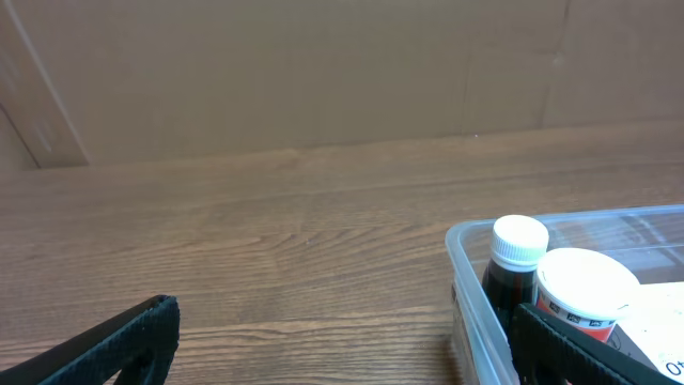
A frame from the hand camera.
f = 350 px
fingertip advance needed to reach the bottle seen at (518, 233): 96 millimetres.
range to the container seen at (635, 234) from gripper tips: 249 millimetres.
the bottle seen at (518, 233) sideways distance from gripper: Right by 100 millimetres.
